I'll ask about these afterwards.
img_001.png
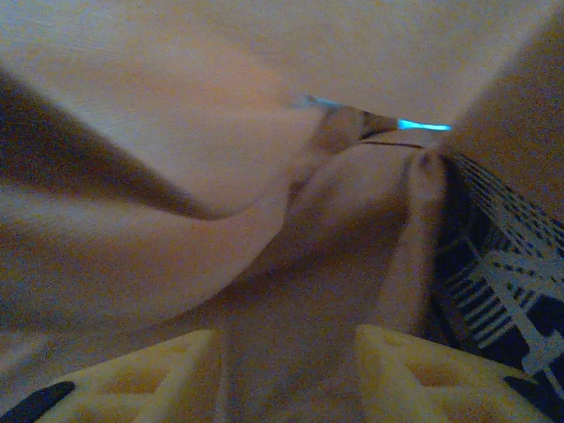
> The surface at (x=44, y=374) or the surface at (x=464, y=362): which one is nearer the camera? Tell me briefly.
The surface at (x=464, y=362), it seems.
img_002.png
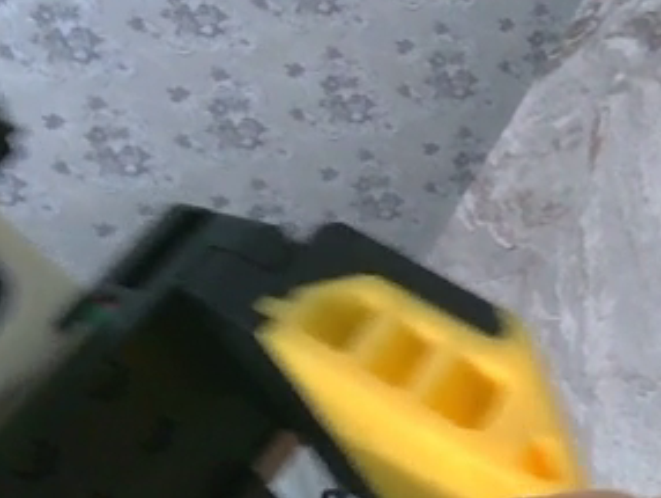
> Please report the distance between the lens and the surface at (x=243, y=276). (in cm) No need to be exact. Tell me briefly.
About 16 cm from the camera.
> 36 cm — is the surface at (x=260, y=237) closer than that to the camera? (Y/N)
Y
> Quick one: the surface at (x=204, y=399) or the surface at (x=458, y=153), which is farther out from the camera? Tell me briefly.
The surface at (x=458, y=153), I'd say.
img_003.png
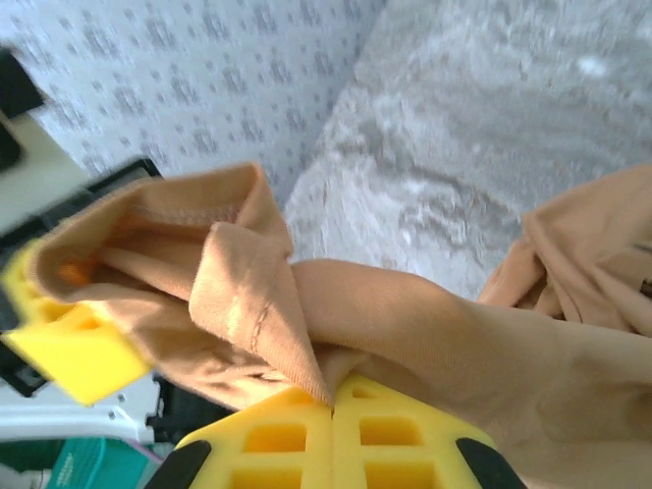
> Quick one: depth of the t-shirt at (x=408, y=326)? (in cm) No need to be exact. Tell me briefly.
Roughly 9 cm.
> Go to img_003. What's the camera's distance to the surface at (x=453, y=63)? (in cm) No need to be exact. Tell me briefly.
Approximately 48 cm.
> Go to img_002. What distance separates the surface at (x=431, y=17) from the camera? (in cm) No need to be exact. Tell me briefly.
It's roughly 70 cm from the lens.
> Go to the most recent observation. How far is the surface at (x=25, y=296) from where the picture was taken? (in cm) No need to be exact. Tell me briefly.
Its depth is about 12 cm.
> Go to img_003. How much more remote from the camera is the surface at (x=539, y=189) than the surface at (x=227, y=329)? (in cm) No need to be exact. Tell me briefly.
Around 25 cm, I think.
